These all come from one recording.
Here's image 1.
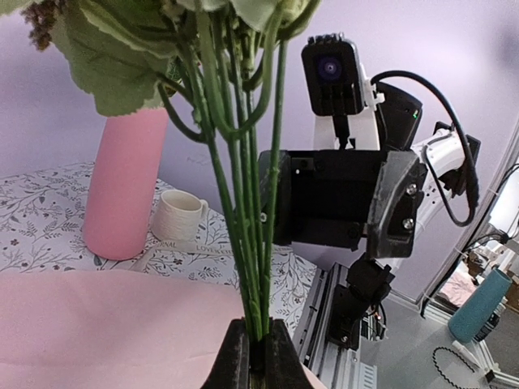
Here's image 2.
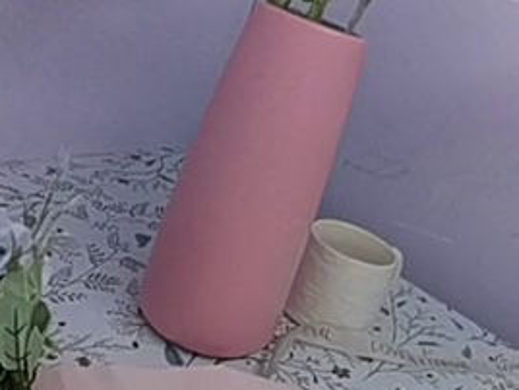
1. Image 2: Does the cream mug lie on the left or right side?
right
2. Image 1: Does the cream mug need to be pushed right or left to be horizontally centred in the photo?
right
